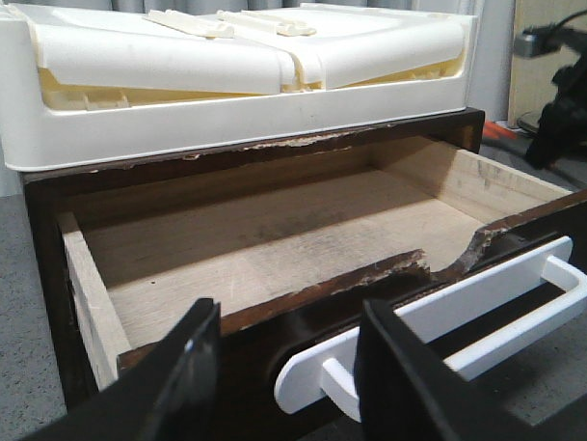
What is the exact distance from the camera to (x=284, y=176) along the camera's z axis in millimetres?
446

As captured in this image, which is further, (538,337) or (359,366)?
(538,337)

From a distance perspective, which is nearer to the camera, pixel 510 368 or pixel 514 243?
pixel 514 243

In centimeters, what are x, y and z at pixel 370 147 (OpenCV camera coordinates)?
(8.0, -7.6, 48.8)

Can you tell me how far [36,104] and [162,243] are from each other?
13.8cm

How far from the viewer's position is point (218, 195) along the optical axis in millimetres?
415

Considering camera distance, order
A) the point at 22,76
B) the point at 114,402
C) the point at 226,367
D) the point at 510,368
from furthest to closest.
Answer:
the point at 510,368 → the point at 22,76 → the point at 226,367 → the point at 114,402

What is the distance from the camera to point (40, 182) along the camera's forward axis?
0.233 metres

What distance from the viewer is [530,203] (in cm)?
35.4

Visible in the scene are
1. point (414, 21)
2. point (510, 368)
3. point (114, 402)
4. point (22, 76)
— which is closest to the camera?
point (114, 402)

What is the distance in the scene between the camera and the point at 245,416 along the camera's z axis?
7.50 inches

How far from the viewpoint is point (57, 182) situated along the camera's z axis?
0.237 meters

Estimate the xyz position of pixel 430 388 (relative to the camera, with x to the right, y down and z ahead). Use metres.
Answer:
(0.019, 0.024, 0.069)

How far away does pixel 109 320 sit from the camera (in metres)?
0.195

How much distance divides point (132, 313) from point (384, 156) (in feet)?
0.980

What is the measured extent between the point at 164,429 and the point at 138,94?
0.223 m

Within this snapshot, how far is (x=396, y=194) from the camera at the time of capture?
1.432ft

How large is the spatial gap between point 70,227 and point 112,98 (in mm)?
72

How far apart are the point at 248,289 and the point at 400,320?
21.5 centimetres

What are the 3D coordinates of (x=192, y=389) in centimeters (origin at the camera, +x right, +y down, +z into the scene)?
(-1.7, 2.8, 8.1)

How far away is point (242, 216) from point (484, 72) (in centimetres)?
98.2

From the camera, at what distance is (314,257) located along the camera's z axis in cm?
33.6
